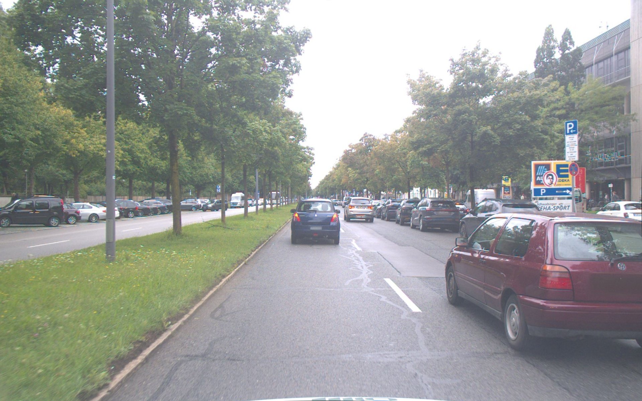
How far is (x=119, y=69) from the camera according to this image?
13.1 meters

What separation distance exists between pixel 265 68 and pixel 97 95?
4664 mm

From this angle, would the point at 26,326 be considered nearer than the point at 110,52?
Yes

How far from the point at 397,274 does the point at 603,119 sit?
46.2 metres

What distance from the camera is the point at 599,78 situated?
5054cm

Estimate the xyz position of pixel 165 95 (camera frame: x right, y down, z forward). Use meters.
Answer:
(-5.13, -3.08, 17.19)

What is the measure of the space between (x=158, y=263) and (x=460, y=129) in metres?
17.6

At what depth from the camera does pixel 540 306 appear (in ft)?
17.1

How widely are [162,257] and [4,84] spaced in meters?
24.1

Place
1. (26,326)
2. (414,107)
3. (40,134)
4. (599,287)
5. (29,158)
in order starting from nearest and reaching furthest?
(599,287)
(26,326)
(414,107)
(40,134)
(29,158)

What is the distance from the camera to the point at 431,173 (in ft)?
132

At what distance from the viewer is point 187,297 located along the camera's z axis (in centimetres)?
724

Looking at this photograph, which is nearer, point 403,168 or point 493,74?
point 493,74

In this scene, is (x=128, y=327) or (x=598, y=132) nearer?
(x=128, y=327)

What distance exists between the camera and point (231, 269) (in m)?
10.6

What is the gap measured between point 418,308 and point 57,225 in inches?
1263

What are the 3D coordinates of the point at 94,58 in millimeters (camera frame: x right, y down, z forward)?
(-6725, -3819, 15628)

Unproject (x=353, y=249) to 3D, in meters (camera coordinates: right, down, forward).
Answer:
(0.83, 1.53, 16.52)

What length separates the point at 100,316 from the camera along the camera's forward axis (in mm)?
5728

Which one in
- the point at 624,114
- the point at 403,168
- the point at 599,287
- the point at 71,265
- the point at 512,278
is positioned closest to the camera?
the point at 599,287

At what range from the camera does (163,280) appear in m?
8.39

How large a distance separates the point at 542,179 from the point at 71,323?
59.9ft

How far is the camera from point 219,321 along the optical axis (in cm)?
679
